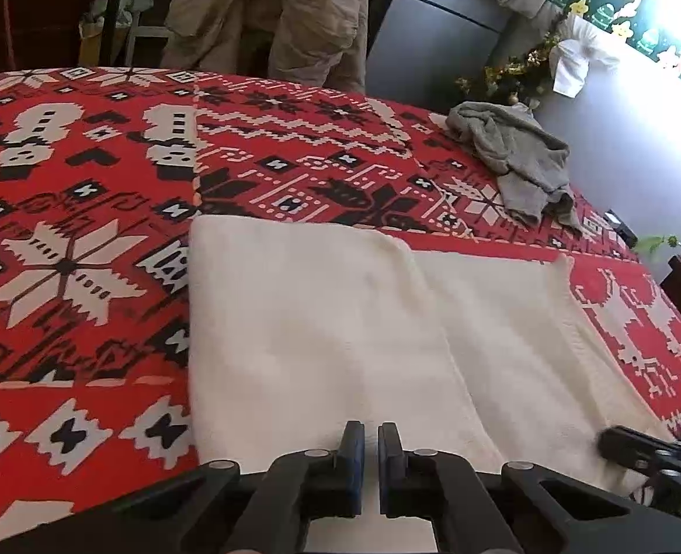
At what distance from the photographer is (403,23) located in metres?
1.423

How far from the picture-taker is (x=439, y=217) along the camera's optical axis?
1.215 feet

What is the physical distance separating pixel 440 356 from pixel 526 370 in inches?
2.52

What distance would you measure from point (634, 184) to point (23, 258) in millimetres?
1416

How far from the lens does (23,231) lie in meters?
0.215

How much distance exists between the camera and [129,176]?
28.3 centimetres

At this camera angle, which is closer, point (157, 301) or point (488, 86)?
point (157, 301)

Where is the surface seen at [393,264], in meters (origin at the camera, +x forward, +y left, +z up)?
(0.248, -0.030, 0.007)

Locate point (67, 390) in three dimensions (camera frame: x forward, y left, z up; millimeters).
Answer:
(160, 122, -46)

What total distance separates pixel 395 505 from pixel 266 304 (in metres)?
0.121

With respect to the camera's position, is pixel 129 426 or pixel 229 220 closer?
pixel 129 426

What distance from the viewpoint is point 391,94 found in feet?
5.347

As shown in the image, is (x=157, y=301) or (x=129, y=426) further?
(x=157, y=301)

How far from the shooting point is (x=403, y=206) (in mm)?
364

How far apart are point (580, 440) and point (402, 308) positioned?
5.20 inches

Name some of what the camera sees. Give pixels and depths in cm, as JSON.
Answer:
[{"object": "red patterned bedspread", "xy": [53, 218], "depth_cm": 23.0}, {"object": "crumpled grey garment", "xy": [520, 159], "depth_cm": 48.6}, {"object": "cream knit sweater", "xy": [345, 323], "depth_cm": 20.3}]

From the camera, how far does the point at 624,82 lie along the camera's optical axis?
1.077 metres

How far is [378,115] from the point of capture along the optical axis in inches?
20.60
